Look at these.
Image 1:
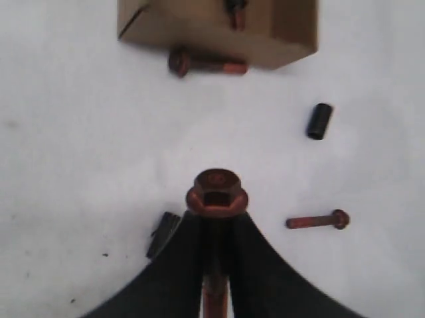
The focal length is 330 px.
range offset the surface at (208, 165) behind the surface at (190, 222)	192 mm
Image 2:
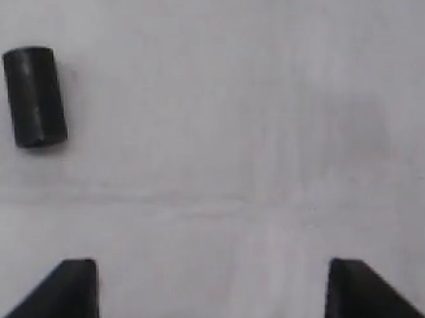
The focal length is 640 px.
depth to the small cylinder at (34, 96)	224 mm
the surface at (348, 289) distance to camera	104 mm
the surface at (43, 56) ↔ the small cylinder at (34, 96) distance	16 mm
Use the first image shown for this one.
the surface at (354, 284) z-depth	380 mm
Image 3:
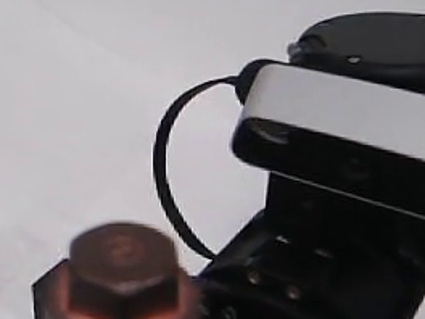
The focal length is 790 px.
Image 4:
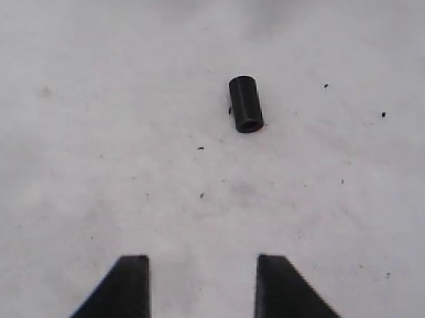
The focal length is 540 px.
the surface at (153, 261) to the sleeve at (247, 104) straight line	113 mm
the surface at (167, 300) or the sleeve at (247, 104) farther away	The sleeve at (247, 104)
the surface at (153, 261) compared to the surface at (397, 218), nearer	The surface at (153, 261)
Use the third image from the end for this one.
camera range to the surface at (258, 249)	254 mm
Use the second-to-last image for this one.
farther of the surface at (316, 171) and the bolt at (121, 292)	The surface at (316, 171)
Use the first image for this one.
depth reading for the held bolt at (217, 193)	94 mm
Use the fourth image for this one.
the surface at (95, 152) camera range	318 mm
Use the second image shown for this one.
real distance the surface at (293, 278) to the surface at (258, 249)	18 mm
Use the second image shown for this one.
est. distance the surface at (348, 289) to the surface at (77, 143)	159 mm
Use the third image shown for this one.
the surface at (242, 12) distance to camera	734 mm
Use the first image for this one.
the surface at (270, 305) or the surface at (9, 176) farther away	The surface at (9, 176)
